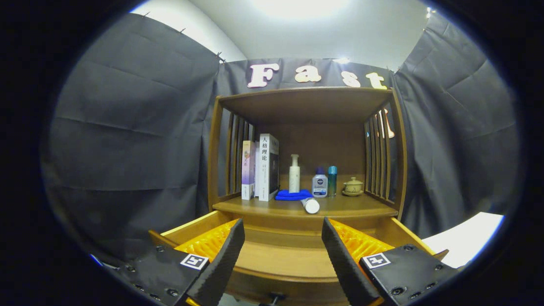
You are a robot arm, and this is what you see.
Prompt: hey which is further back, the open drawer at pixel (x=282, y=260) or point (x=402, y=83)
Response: point (x=402, y=83)

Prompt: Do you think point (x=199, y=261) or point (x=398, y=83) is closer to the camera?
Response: point (x=199, y=261)

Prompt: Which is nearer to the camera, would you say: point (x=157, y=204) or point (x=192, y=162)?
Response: point (x=157, y=204)

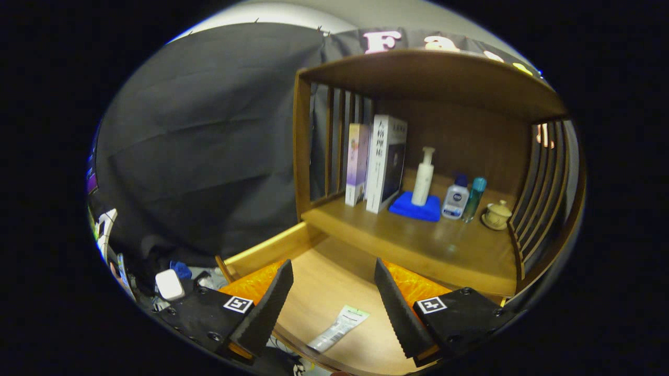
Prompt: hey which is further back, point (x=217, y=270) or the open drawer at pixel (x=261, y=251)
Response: point (x=217, y=270)

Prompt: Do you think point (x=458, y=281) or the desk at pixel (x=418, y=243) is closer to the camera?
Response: point (x=458, y=281)

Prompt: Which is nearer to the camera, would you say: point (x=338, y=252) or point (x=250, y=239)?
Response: point (x=338, y=252)

